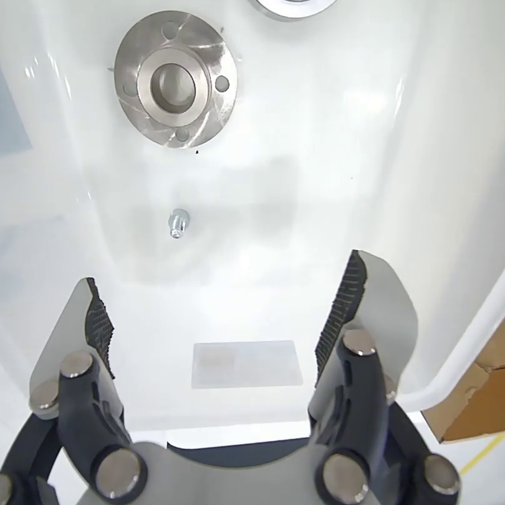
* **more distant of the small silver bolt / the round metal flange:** The small silver bolt
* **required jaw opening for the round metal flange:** 5.5cm
